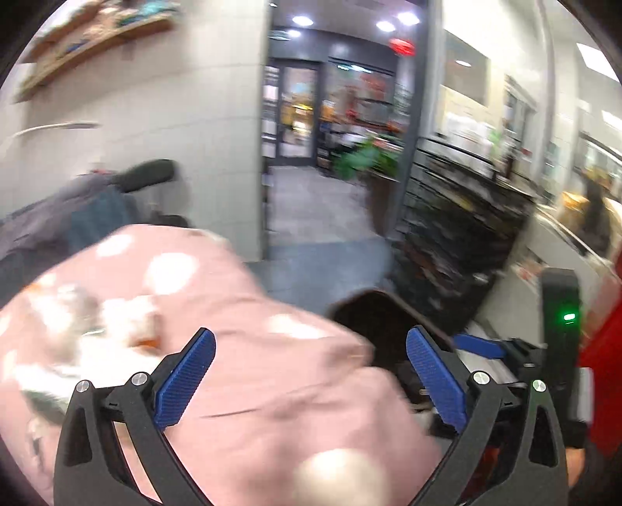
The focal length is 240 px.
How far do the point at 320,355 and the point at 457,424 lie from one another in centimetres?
15.7

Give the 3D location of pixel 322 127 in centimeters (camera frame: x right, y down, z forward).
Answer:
(18.7, -237.5, 376.6)

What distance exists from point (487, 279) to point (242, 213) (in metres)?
1.301

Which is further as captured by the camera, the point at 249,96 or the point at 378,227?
the point at 378,227

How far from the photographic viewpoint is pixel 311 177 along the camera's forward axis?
145.11 inches

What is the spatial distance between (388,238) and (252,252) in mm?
1017

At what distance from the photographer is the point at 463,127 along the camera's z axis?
2.267ft

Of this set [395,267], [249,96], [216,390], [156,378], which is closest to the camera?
[156,378]

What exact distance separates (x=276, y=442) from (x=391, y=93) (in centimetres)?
510.9

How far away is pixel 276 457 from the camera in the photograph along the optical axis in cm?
12.3

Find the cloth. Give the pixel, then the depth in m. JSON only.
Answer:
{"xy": [241, 350], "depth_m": 0.205}

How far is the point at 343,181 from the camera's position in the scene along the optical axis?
362.6 cm

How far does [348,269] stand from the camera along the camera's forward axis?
4.918 feet

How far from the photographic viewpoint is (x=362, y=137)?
3174 millimetres

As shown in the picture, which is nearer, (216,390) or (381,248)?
(216,390)

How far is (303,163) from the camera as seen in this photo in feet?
13.911

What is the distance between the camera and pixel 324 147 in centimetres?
396.4

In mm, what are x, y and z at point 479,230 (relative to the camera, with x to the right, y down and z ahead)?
(576, -107, 671)
